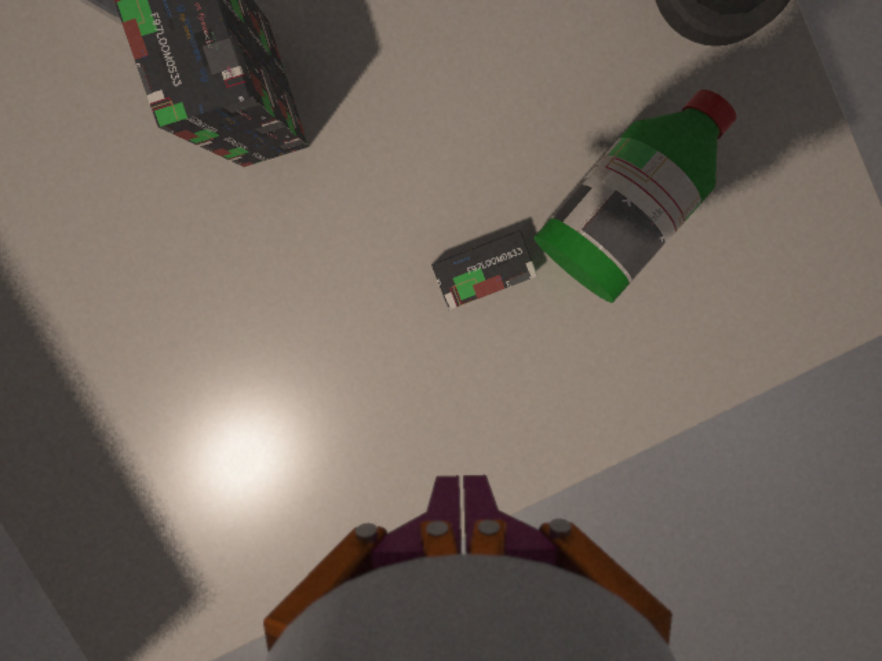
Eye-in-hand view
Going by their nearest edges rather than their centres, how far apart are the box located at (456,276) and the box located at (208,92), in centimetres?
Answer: 11.5
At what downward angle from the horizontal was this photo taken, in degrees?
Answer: 83
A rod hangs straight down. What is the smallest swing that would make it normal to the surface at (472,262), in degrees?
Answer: 0
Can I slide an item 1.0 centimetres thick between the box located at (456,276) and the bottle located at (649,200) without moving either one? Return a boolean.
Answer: False
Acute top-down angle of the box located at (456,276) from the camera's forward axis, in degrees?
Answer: 71
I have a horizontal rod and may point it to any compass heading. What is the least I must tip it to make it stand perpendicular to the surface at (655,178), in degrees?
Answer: 81
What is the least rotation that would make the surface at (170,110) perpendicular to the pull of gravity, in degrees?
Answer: 0
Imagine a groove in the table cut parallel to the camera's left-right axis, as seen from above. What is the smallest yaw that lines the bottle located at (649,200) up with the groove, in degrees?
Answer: 49
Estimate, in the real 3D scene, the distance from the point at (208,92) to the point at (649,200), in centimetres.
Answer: 24.3
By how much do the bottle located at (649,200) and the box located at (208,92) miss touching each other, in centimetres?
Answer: 16.2
